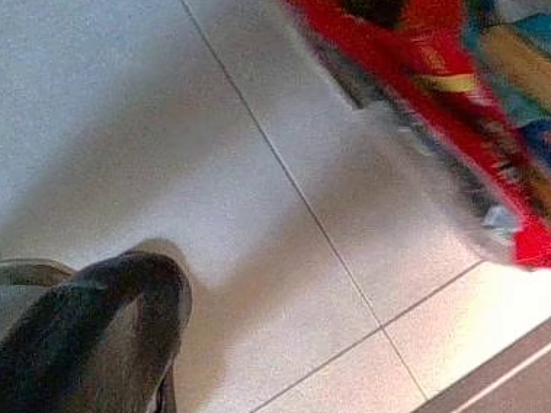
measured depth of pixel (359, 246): 26.3 inches.
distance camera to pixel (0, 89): 25.0 inches.
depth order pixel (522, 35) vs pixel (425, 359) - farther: Pixel (425, 359).
